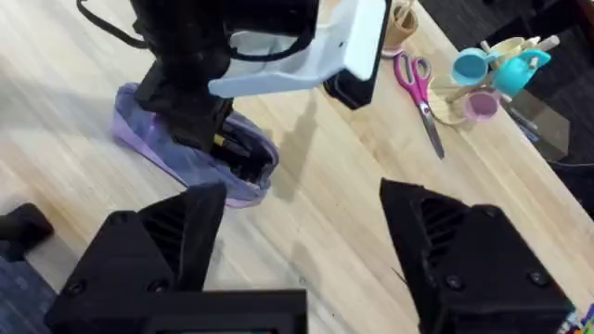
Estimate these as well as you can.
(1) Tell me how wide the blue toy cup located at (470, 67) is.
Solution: 2.2 inches.
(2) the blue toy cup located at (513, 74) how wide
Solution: 1.6 inches.
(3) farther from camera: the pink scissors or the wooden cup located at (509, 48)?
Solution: The pink scissors.
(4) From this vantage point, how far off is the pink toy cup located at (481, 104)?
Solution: 23.4 inches.
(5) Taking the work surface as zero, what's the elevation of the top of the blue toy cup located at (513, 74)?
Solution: 7.9 inches.
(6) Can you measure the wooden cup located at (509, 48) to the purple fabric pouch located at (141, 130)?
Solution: 22.0 inches.
